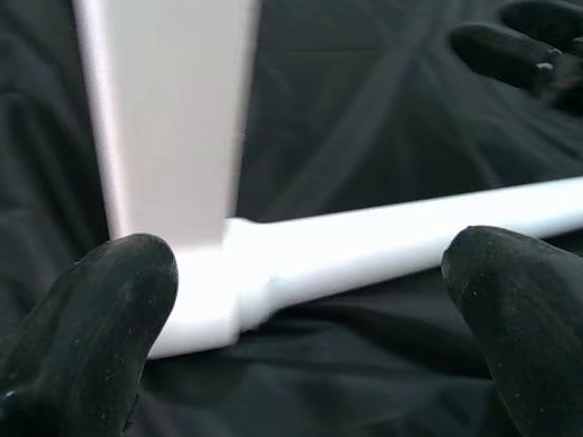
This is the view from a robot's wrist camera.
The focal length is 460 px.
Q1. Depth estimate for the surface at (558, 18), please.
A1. Somewhere near 0.274 metres.

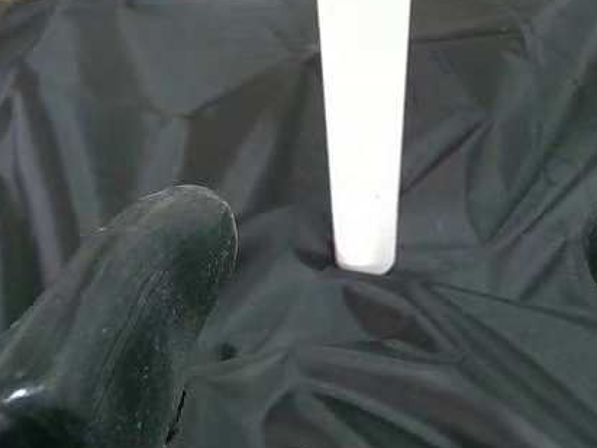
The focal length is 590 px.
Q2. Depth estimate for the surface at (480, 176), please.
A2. Somewhere near 0.217 metres.

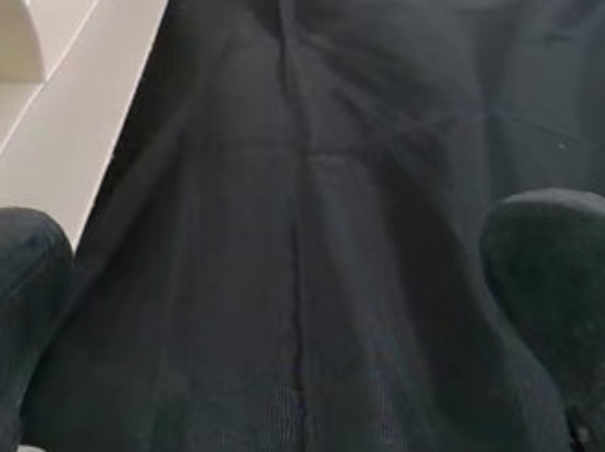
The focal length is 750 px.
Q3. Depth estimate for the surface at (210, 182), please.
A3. Somewhere near 0.296 metres.

